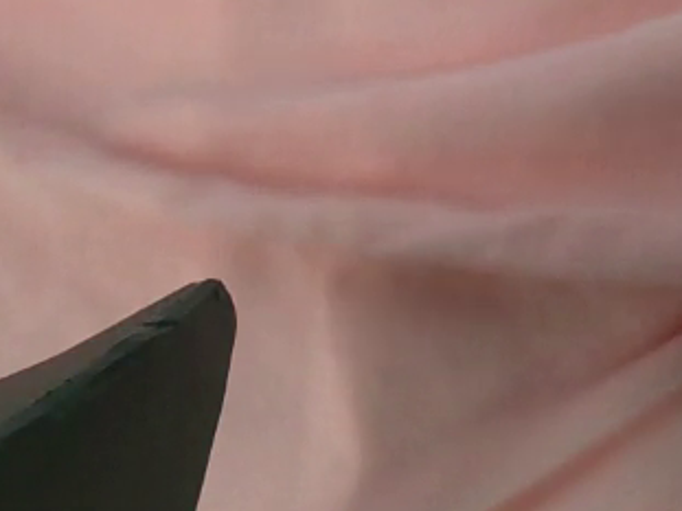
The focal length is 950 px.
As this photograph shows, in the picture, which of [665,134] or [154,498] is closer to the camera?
[154,498]

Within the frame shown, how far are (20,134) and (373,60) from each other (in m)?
0.08

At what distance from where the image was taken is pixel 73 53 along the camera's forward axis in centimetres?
21.0

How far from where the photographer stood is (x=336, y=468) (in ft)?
0.58

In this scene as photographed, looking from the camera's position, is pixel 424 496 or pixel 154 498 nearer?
pixel 154 498

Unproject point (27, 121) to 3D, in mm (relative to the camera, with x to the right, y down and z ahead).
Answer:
(-64, -28, 210)

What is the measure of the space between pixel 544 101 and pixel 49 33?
0.11 metres

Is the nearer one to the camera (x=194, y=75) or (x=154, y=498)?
(x=154, y=498)

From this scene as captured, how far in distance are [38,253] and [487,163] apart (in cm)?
9.9

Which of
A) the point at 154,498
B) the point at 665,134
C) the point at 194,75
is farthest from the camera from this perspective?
the point at 194,75

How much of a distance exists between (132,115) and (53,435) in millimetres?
111

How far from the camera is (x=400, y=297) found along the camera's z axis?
0.566ft

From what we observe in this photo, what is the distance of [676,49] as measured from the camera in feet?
0.49

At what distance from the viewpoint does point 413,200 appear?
17.1 centimetres

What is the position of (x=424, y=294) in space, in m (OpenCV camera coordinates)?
(0.016, 0.007, 0.171)

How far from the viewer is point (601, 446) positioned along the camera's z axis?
0.16 meters

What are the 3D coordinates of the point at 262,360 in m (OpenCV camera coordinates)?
(-0.014, 0.019, 0.185)

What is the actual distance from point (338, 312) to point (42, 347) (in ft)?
0.23

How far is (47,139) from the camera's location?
0.679 feet

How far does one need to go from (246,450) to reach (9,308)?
6.4cm

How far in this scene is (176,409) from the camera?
13.2cm

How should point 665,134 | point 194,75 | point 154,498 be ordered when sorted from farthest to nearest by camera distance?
point 194,75 → point 665,134 → point 154,498

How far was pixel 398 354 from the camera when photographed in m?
0.17
